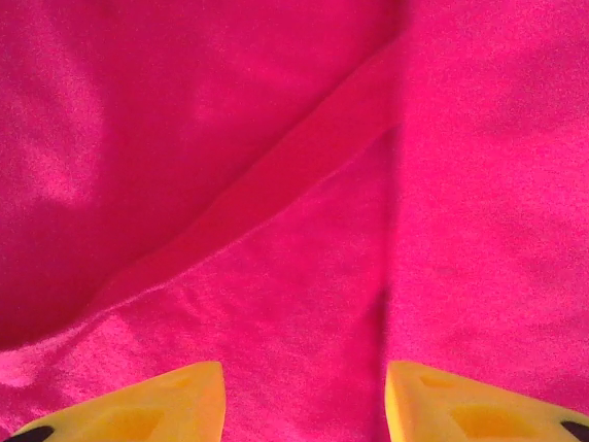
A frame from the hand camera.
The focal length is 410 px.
How far does pixel (404, 80) lie from the point of view of this shot? 13.8 centimeters.
How far would I have to move to get from pixel (303, 276) to pixel (261, 302) in a straight line? 1.7 centimeters.
How far is pixel (106, 123) from pixel (164, 114)? 1.7 centimeters.
how far away is pixel (289, 411) from the camera in this shot 16.0 centimeters.
So which is further, pixel (303, 276) or pixel (164, 114)? Pixel (303, 276).
Is it pixel (106, 123) or pixel (261, 302) that's closer to the camera? Pixel (106, 123).
i need the depth for pixel (505, 239) 16.4 centimeters.
Checking: how far is pixel (289, 411) from pixel (404, 80)? 13.2 centimeters.
